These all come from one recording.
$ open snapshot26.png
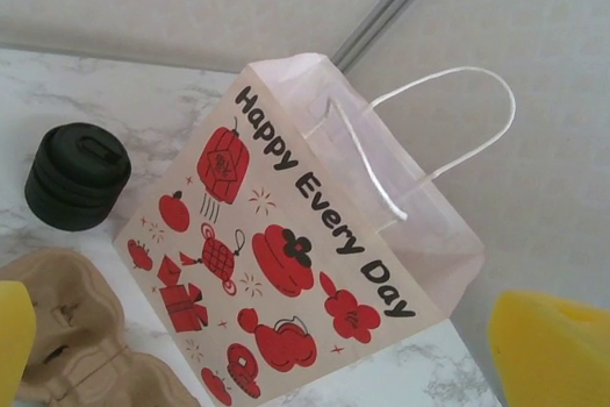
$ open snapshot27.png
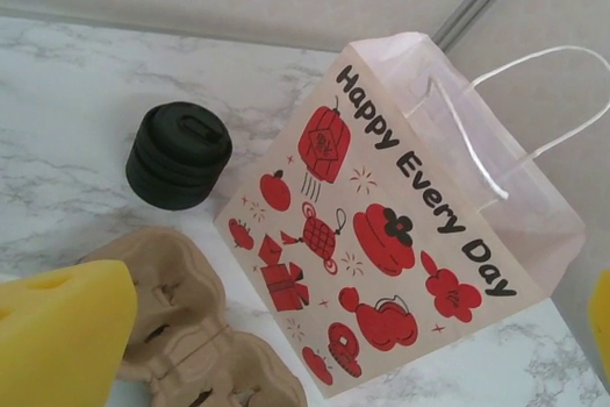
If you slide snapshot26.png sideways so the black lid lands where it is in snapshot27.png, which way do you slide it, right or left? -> right
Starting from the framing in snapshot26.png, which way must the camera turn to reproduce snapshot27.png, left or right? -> left
